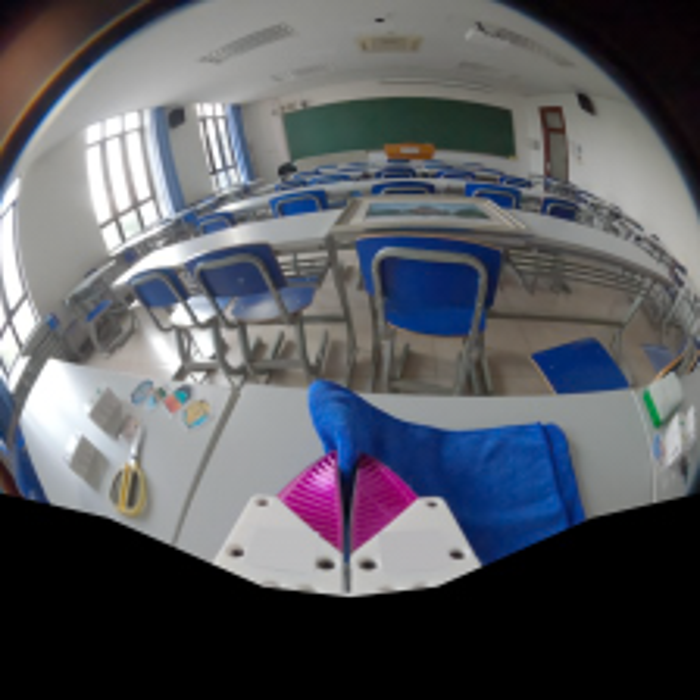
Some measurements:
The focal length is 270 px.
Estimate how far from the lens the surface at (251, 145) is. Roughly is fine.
498 cm
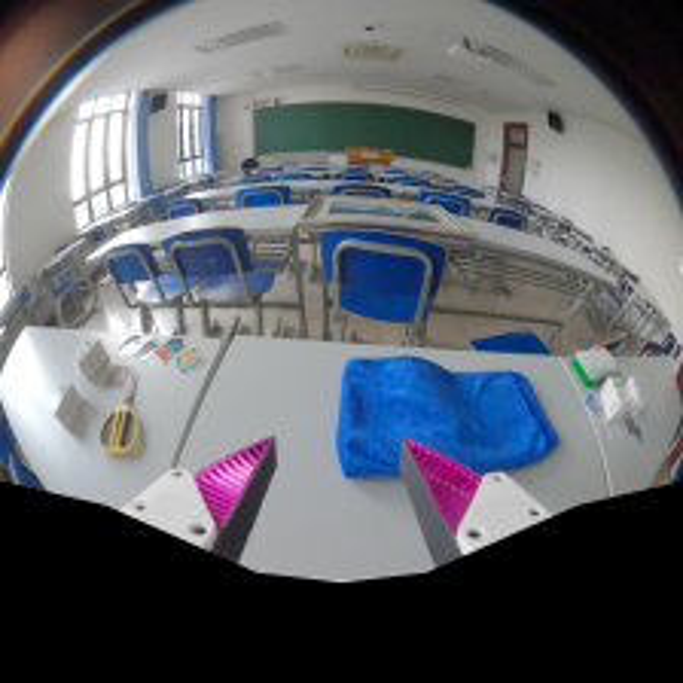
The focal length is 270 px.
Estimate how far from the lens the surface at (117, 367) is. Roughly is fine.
34 cm
